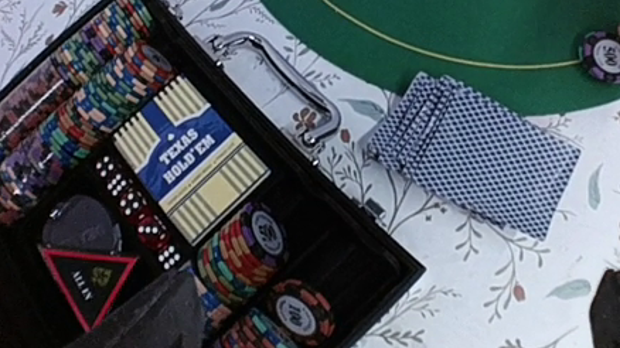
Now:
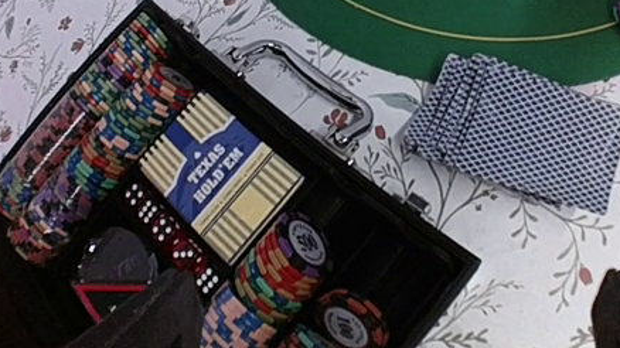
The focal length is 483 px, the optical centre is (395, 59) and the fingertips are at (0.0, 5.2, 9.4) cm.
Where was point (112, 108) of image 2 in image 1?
[92, 80]
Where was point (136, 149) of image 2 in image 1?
[111, 123]
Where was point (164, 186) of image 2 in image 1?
[136, 162]
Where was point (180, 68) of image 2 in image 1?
[161, 48]
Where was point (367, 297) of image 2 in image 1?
[318, 290]
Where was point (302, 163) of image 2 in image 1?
[270, 157]
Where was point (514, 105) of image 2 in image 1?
[473, 129]
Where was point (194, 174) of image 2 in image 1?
[166, 155]
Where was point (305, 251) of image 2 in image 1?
[265, 241]
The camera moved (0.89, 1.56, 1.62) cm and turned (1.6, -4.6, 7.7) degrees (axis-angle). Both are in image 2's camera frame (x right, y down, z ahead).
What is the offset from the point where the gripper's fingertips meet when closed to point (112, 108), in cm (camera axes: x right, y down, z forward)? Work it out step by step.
In image 1: (92, 80)
Lens distortion: too large to triangulate
Depth by eye ~ 27.4 cm
Right of the camera ~ -18.2 cm
Down from the camera ~ 3.2 cm
Offset = (right, down, depth) - fingertips = (-18.2, 3.2, 27.4) - (0.0, 5.2, 9.4) = (-18.2, -2.0, 18.0) cm
Between the fingers? no
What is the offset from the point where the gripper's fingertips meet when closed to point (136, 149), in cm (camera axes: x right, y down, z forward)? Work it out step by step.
In image 1: (111, 123)
Lens distortion: too large to triangulate
Depth by eye ~ 27.0 cm
Right of the camera ~ -16.2 cm
Down from the camera ~ 5.7 cm
Offset = (right, down, depth) - fingertips = (-16.2, 5.7, 27.0) - (0.0, 5.2, 9.4) = (-16.2, 0.5, 17.6) cm
Between the fingers? no
